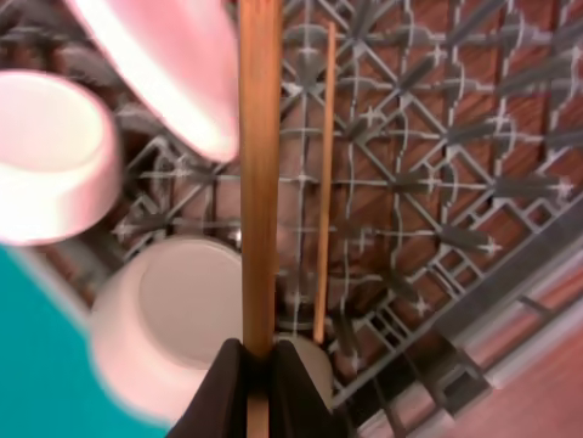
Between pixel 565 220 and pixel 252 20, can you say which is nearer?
pixel 252 20

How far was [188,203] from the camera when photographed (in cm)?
32.6

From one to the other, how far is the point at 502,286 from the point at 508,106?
13.8cm

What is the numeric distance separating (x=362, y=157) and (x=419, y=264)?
0.317ft

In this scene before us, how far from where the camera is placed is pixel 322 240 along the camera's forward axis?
30.7cm

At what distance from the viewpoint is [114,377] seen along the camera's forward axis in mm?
217

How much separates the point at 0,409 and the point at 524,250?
476 millimetres

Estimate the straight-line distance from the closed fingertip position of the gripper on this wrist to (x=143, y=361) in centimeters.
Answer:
13.7

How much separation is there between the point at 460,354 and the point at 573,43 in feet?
0.80

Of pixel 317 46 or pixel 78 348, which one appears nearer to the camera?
pixel 317 46

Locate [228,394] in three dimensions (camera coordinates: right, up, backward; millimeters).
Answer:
(-11, -30, -67)

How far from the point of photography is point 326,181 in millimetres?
297

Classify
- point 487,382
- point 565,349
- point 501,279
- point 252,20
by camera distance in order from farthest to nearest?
point 565,349, point 501,279, point 487,382, point 252,20

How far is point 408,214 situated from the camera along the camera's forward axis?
323mm

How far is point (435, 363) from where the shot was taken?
0.936ft

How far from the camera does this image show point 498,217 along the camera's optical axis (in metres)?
0.32

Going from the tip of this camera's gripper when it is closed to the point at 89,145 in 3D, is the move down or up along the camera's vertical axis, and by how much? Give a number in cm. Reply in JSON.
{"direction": "up", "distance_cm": 8.2}

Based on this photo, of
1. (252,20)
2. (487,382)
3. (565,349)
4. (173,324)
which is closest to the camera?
(252,20)

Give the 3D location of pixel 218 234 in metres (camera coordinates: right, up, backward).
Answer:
(-0.063, -0.013, -0.331)

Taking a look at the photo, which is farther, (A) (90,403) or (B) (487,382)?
(A) (90,403)

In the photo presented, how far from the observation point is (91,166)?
24.0cm

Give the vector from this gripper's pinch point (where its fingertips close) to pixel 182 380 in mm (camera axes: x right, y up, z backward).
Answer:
(-50, -52, -113)

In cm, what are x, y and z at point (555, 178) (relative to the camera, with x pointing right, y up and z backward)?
(15.2, 2.4, -24.1)

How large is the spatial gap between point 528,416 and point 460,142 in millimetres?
237

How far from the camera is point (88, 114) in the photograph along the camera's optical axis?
25.2 cm

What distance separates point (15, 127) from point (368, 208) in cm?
25.6

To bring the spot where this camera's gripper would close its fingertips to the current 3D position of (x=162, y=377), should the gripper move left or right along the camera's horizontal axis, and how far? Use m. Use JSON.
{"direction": "left", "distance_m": 0.061}
